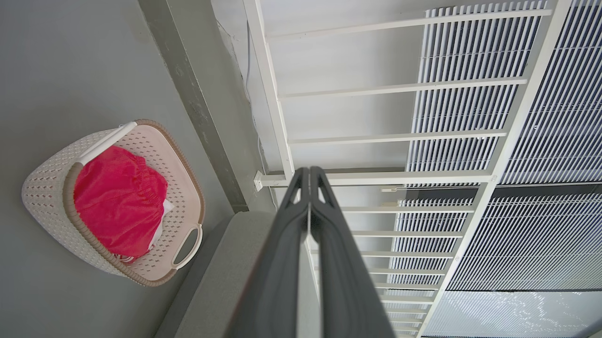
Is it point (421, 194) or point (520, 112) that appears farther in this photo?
point (421, 194)

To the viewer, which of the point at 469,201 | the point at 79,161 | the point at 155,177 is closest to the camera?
the point at 79,161

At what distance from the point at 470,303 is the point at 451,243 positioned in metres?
0.632

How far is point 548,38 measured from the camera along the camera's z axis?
58.2 centimetres

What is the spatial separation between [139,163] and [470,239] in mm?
1339

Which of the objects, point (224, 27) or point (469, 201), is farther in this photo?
point (469, 201)

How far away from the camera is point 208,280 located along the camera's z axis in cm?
58.2

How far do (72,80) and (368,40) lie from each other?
2.911 feet

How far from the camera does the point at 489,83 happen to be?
0.682 meters

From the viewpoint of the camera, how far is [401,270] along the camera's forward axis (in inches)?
52.64

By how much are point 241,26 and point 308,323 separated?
1.051 m

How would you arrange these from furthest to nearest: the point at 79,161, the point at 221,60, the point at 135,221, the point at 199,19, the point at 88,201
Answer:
1. the point at 221,60
2. the point at 199,19
3. the point at 135,221
4. the point at 88,201
5. the point at 79,161

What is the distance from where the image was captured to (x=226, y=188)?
0.910 metres

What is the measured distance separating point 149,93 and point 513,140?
1.156 metres

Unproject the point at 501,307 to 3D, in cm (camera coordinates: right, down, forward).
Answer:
(132.8, 96.5, 142.4)

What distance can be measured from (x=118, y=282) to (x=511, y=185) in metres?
1.389

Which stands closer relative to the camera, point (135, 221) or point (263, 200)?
point (135, 221)

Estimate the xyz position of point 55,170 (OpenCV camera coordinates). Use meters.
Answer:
(-0.333, 0.012, 0.297)

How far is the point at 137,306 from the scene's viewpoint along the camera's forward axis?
0.504 meters

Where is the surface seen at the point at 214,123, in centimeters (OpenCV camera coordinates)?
(-27.6, -12.2, 74.3)

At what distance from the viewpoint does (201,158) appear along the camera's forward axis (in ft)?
2.582

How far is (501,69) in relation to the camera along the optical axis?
679mm

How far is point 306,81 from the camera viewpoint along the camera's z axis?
3.288 feet
